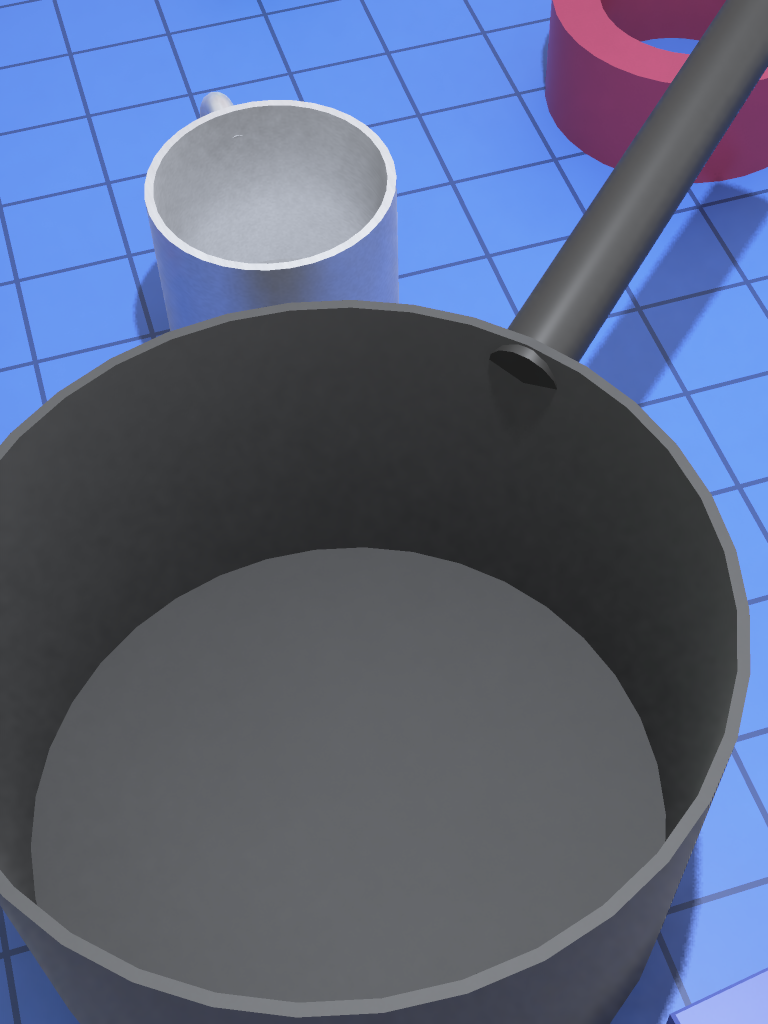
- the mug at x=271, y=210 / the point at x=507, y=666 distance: 202 mm
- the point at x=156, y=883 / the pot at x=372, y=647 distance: 100 mm
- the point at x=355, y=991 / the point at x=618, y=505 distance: 153 mm
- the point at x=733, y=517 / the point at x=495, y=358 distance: 138 mm
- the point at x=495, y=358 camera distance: 425 mm
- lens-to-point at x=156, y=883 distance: 444 mm
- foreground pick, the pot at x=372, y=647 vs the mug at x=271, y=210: The pot
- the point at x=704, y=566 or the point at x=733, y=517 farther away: The point at x=733, y=517
